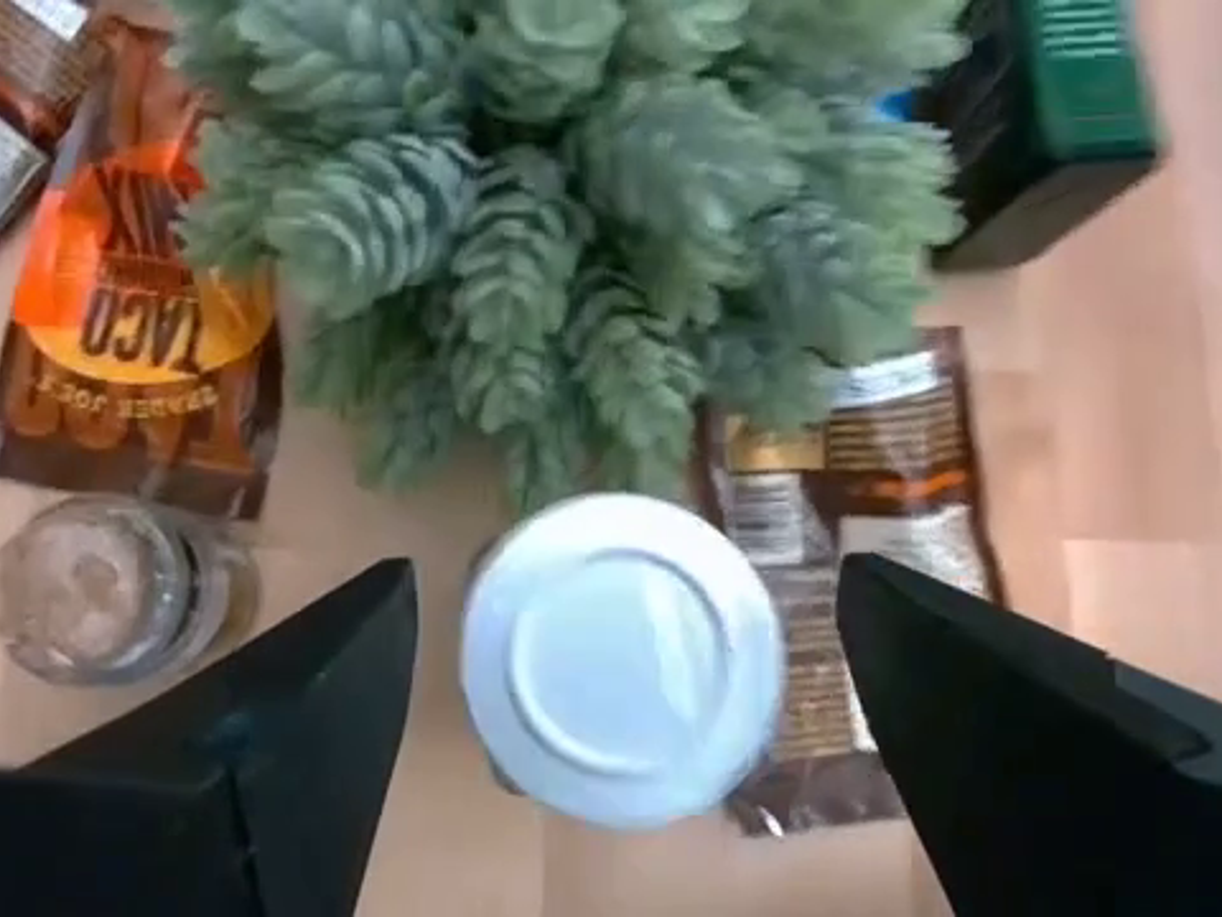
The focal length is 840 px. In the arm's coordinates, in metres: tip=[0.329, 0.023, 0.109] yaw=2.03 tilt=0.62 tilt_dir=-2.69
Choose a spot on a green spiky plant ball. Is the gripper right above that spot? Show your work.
Green spiky plant ball: pixel (558, 177)
Where the gripper would land: (616, 604)
Gap right in the image ≈ -0.008 m
Gap up in the image ≈ 0.062 m
Image right, in the arm's axes = (cos(yaw), sin(yaw)) = (cos(2.03), sin(2.03)) = (-0.443, 0.896)
Image up, in the arm's axes = (-sin(yaw), cos(yaw)) = (-0.896, -0.443)
Move = gap right × image right + gap up × image up = -0.008 × (-0.443, 0.896) + 0.062 × (-0.896, -0.443) = (-0.052, -0.035) m
New position = tip + move = (0.329, 0.023) + (-0.052, -0.035) = (0.277, -0.012) m
Length of the move = √((-0.052)² + (-0.035)²) = 0.063 m
Lined up (within 0.02 m)? 0.063 ≥ 0.02, so no
